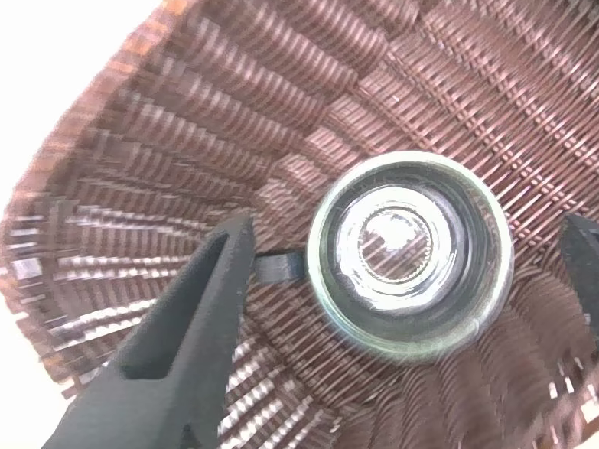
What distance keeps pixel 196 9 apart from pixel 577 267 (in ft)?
0.521

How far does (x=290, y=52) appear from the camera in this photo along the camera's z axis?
22.6 centimetres

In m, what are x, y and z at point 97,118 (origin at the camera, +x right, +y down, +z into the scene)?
(-0.077, -0.041, 0.205)

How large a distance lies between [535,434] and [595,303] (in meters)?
0.050

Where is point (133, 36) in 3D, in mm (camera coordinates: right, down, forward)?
(-60, -70, 195)

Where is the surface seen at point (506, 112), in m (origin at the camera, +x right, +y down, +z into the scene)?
(0.097, -0.053, 0.222)

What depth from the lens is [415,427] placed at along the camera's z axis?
0.188m

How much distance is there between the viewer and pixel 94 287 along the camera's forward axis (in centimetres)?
23.1

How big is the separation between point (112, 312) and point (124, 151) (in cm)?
7.1

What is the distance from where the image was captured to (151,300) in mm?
247

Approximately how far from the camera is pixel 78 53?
1.190 ft

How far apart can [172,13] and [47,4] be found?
23.9cm

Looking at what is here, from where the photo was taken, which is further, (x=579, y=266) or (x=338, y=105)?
(x=338, y=105)

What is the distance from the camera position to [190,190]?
0.257 metres

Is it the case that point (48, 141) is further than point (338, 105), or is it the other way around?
point (338, 105)

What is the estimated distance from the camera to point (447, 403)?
0.181 metres

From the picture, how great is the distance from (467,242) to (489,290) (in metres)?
0.025

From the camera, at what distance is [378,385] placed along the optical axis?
241mm

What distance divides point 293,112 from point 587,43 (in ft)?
0.462

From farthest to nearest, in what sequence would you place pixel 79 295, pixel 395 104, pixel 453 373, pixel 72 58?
pixel 72 58 > pixel 395 104 > pixel 79 295 > pixel 453 373

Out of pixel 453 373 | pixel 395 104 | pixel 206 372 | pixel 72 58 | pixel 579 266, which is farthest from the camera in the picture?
pixel 72 58

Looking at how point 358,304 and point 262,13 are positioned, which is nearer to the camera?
point 262,13

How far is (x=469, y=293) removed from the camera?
21.1cm
